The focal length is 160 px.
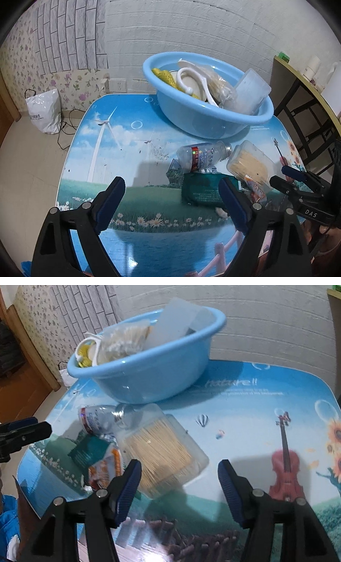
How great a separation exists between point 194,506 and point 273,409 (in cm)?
15.2

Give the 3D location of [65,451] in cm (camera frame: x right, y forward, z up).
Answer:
(-17.0, 21.0, -4.4)

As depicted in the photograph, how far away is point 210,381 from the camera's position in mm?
231

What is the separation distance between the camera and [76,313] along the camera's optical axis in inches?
27.09

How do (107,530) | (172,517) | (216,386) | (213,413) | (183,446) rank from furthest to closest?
1. (216,386)
2. (213,413)
3. (183,446)
4. (172,517)
5. (107,530)

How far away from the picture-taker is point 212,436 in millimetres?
170

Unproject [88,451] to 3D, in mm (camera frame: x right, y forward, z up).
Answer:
(-108, 186, -36)

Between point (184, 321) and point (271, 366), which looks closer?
point (184, 321)

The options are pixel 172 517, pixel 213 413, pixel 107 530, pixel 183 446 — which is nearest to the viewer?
pixel 107 530

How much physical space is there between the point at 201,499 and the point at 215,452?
5.0cm

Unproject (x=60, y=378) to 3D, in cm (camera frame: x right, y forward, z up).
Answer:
(-140.1, 157.2, 55.3)

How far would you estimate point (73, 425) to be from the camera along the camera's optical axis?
24.4 cm

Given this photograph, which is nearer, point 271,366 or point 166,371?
point 166,371

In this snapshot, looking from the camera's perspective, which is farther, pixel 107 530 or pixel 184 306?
pixel 184 306

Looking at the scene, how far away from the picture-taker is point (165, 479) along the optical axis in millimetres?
143

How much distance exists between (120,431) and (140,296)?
2.140 ft

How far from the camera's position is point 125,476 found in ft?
0.304

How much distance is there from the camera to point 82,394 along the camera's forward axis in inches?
12.12

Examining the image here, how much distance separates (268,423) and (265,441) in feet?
0.087

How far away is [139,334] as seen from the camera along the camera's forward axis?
0.637 ft

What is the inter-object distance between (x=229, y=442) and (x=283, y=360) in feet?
1.912

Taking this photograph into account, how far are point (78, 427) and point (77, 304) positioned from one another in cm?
93.2

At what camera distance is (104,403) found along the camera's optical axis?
0.258m
